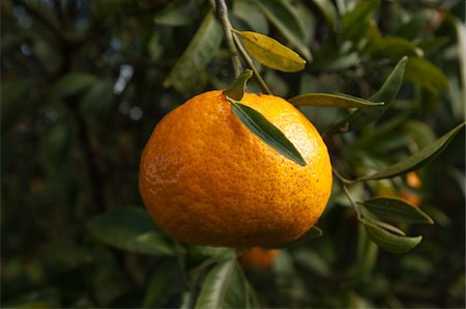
Input: Distance of the green leaf at (331, 101) from the lens?
Output: ~11.9 inches
Input: Distance of the citrus fruit at (232, 173) from the lens?
Output: ~11.4 inches
Input: Distance of the spot at pixel (185, 193) from the lens?
Output: ~11.5 inches
Input: Distance of the spot at pixel (231, 113) from the lens?
Output: ~11.6 inches
Input: Distance of the spot at pixel (402, 47) from the lens?
Output: ~15.9 inches
Input: Distance of the spot at pixel (211, 207) from the lens?
Output: ~11.4 inches
Input: What is the Euclidean distance between the green leaf at (331, 101) and the citrus fruit at (232, 173)?
Output: ~1.9 inches
Input: How far are the spot at pixel (402, 47) and the spot at pixel (211, 207) from each other?
Output: ~6.5 inches
